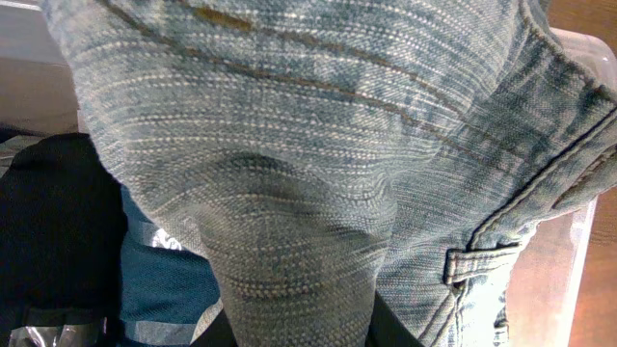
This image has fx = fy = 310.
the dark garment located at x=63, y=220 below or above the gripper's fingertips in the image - above
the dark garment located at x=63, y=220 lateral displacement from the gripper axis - left: 119 millimetres
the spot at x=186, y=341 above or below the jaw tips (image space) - below
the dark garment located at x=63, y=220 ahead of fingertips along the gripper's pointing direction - 54 millimetres
